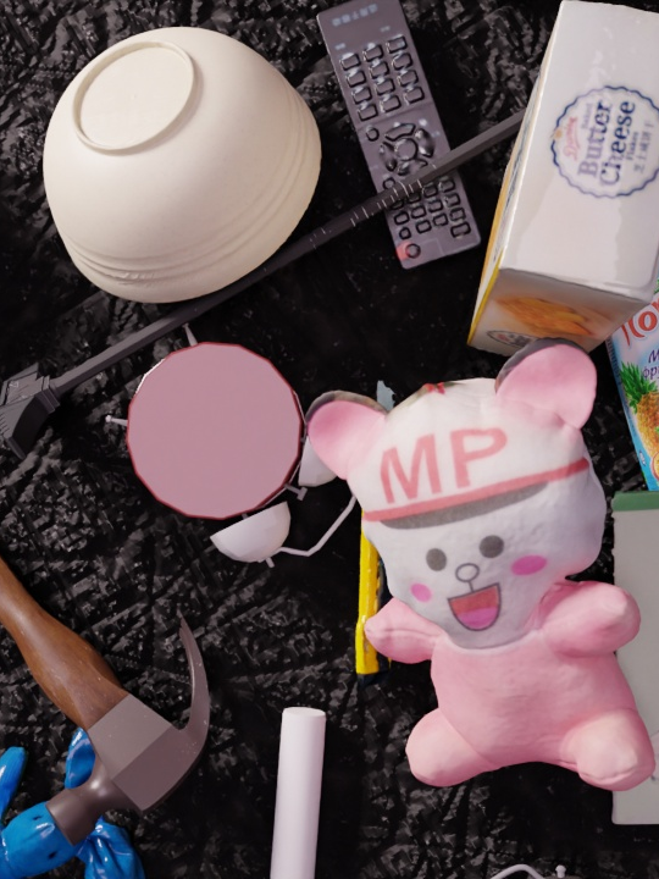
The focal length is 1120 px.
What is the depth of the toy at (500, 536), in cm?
53.2
